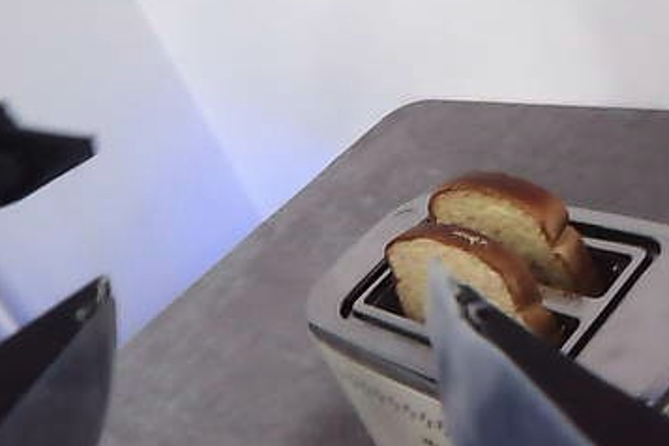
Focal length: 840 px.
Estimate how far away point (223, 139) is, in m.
1.78
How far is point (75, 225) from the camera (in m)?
1.66
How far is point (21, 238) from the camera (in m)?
1.61
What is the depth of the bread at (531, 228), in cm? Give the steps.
Actual size ≈ 9.7 cm
Edges: (450, 182), (593, 264)
Size in pixels = √((593 − 450)² + (264 − 182)²) = 165 px
Distance = focal length × actual size ÷ size in pixels = 840 × 9.7 ÷ 165 = 49.4 cm
